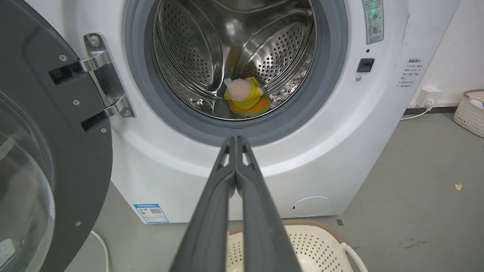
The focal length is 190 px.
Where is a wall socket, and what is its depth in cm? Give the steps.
Position in the image: (431, 93)
Opposite edges: (423, 107), (433, 87)
Apparent span = sqrt((433 - 423)^2 + (107 - 87)^2) = 22 px
Physical span ≈ 10.6 cm
Depth = focal length * physical span / apparent span = 190 * 10.6 / 22 = 91.5 cm
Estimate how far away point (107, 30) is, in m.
0.257
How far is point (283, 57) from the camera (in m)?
0.645
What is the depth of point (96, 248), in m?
0.534
